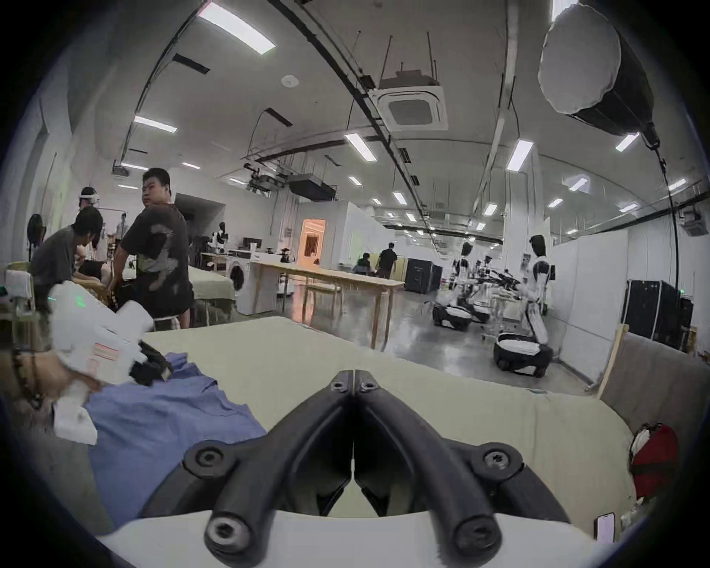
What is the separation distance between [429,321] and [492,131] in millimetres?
5413

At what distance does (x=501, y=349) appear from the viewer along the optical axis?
72.74 inches

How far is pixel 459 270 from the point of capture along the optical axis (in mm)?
3315

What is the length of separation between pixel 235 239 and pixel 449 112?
7.675 m

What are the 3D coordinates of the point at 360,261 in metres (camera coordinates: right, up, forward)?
(0.170, 0.742, 6.821)

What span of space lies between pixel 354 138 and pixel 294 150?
2107 mm

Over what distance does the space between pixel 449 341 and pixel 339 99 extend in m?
6.230

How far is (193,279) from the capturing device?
1518 millimetres

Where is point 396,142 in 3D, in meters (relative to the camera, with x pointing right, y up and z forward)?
(1.393, 4.778, 5.930)

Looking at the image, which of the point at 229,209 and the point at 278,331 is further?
the point at 229,209

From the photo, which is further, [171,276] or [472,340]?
[472,340]

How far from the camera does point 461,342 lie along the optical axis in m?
2.770

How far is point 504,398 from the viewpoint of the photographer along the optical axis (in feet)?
2.005

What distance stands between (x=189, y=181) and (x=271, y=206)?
3.391m

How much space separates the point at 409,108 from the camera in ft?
7.492

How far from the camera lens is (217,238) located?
504.9 cm

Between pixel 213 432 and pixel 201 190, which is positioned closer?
pixel 213 432

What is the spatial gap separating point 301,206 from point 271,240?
6.141 feet

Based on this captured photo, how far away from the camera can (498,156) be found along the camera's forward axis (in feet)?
15.460

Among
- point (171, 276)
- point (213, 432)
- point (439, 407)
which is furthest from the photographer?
point (171, 276)

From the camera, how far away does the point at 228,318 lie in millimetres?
1885

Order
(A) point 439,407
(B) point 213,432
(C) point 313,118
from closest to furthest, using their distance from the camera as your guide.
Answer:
(B) point 213,432, (A) point 439,407, (C) point 313,118

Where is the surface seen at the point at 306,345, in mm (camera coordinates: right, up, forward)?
(-232, -295, 960)
